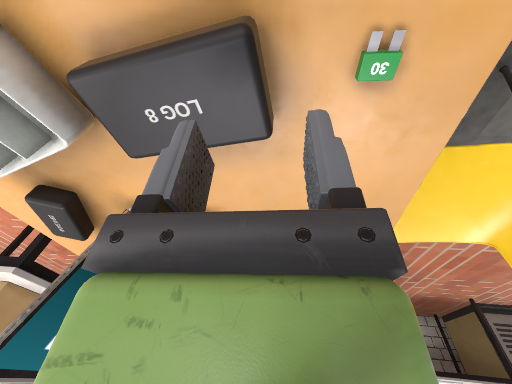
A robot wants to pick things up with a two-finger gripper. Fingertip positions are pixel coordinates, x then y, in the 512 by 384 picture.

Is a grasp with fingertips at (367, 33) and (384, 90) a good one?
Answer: No

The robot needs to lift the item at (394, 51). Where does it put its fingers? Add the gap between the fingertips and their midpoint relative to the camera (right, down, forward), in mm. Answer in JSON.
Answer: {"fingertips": [[346, 55], [413, 56]], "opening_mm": 52, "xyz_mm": [100, -110, 172]}

